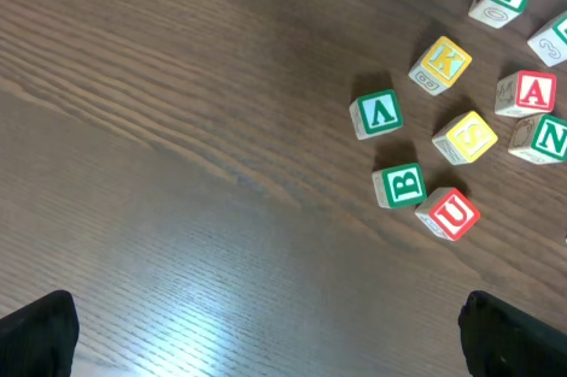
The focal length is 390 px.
Q: If the camera image were accidentally flipped horizontally twice, which side of the gripper would the red-bordered cube at (448, 212) be on, left or right?
A: Right.
Q: Seen from behind a backlit sign showing this photo, does the wooden block at (566, 36) appear to the right or left of the red-bordered cube at (448, 212)?
A: Left.
Q: If the photo were rotated 90 degrees clockwise, which would be further left: the red-bordered cube at (448, 212) or the wooden block at (566, 36)?
A: The red-bordered cube.
Q: Splitting the photo into two halves along a vertical line through the gripper, is the wooden block at (566, 36) found in the right or left part?
A: Right.
